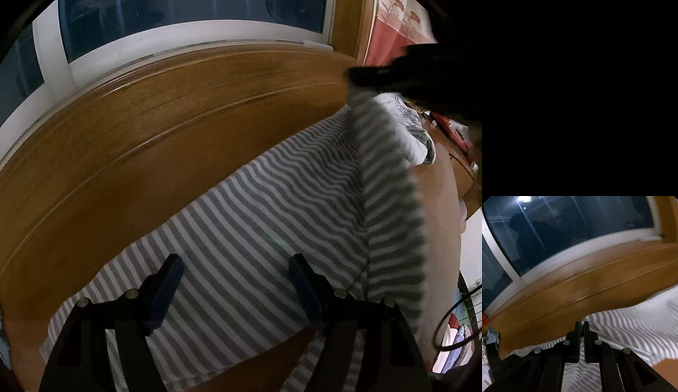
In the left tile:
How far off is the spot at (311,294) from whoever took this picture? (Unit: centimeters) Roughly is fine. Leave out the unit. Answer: 8
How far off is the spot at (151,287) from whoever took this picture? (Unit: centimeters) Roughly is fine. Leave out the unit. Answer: 8
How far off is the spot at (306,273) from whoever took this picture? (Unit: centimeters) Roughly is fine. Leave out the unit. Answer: 10
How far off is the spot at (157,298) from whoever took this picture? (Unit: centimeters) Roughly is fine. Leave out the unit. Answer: 8
